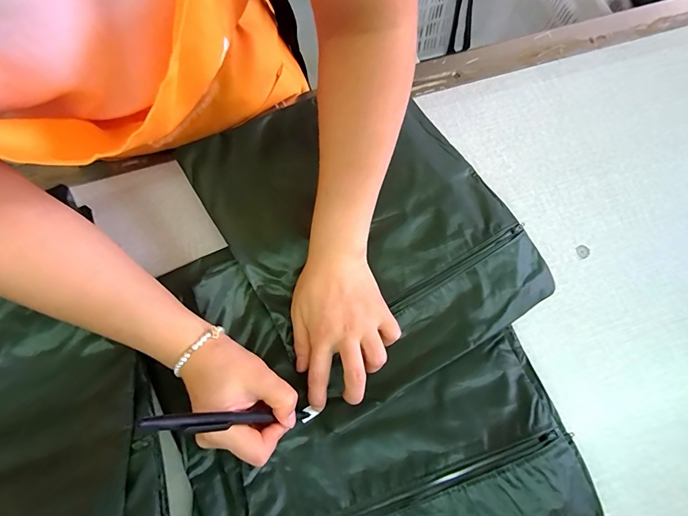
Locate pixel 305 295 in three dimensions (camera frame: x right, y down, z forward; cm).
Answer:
(-3.5, 3.4, 33.8)

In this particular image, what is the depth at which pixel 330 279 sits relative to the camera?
0.33 meters

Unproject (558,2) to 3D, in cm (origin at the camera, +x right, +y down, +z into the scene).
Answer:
(63.8, -76.1, 109.6)

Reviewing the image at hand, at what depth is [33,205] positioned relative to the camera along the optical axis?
0.28 metres

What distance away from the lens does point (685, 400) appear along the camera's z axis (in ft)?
1.12

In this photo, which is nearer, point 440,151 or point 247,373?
point 247,373

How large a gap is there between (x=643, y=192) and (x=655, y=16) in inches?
10.46

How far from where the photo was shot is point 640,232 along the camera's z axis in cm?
39.3

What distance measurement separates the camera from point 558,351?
1.174 feet

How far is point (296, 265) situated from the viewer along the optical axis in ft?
1.21

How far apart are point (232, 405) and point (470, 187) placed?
30.9 centimetres

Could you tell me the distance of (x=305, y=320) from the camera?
1.095 ft

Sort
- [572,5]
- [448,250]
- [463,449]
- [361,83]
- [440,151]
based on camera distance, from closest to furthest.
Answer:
[361,83] → [463,449] → [448,250] → [440,151] → [572,5]

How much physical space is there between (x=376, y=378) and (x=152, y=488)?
0.19m

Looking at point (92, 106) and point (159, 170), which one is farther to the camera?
point (159, 170)

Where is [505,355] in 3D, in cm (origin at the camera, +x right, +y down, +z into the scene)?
(14.9, 9.0, 34.0)

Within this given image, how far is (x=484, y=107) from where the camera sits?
439 millimetres

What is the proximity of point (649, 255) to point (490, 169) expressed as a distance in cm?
18.5

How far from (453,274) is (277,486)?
24.7cm

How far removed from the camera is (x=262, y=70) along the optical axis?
400 millimetres

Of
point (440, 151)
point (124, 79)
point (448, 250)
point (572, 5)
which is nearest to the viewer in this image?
point (124, 79)

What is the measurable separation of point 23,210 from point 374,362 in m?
0.29

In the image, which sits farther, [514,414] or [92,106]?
[514,414]
